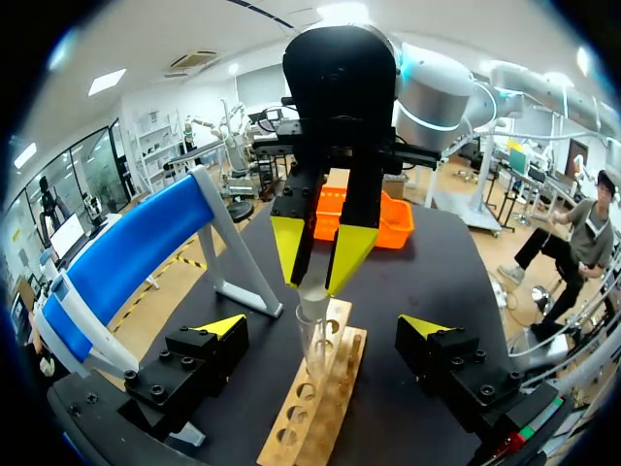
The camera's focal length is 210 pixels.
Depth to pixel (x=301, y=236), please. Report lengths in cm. It's 14.6 cm away.
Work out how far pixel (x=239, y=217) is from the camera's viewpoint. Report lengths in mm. I'd estimate 1489 mm.
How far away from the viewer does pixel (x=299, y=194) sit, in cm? It's about 15.6 cm away.
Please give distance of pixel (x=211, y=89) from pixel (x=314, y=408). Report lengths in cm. Just about 632.7 cm.
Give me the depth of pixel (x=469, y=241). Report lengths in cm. Somewhere near 49.3 cm.
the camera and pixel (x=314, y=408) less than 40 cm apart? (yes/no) Yes.
